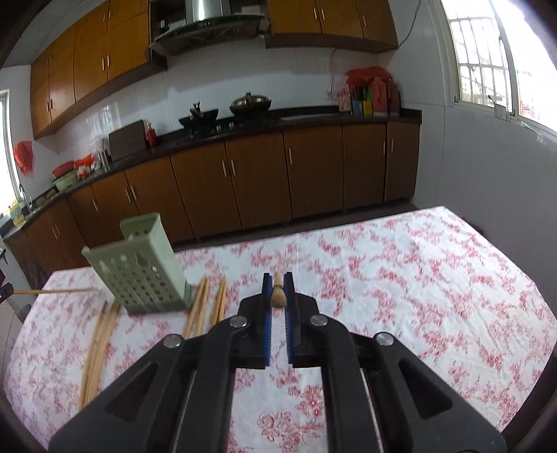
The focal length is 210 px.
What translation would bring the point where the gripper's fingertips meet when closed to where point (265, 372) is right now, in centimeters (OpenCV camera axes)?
(-1.5, 12.8, 7.2)

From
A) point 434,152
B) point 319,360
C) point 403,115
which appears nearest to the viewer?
point 319,360

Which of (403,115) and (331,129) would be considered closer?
(331,129)

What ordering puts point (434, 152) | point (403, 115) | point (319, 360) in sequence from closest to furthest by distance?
point (319, 360) → point (434, 152) → point (403, 115)

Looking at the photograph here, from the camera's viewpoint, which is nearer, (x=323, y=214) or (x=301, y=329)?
(x=301, y=329)

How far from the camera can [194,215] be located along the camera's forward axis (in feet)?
4.705

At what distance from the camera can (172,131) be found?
1.579m

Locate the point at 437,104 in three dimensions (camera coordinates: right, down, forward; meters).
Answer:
(1.180, -0.909, 1.046)

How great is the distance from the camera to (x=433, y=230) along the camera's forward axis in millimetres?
383

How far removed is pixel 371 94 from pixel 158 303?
1.929 meters

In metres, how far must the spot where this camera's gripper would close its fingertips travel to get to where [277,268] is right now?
0.229

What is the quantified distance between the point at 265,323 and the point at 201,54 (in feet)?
6.669

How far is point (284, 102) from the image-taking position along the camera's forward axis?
1.628m

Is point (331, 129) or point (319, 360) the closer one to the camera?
point (319, 360)

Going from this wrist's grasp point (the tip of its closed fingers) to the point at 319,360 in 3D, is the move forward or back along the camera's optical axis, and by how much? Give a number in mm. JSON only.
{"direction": "back", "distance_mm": 68}

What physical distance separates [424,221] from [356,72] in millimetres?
1758

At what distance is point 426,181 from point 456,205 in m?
0.360

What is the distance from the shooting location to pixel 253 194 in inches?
56.34

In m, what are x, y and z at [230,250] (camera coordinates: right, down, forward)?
(-0.092, 0.045, 0.412)

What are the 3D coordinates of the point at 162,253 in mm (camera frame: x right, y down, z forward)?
(-149, 34, 247)

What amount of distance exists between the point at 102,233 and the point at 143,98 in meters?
1.223

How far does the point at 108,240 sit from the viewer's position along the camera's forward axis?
1386 millimetres

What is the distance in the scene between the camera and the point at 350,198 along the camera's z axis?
1.563m

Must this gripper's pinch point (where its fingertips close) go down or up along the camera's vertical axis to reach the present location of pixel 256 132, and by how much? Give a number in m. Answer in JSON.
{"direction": "up", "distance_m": 0.621}

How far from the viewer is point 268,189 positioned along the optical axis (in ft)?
4.684

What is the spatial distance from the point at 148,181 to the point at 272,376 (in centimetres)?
144.4

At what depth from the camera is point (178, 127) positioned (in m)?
1.574
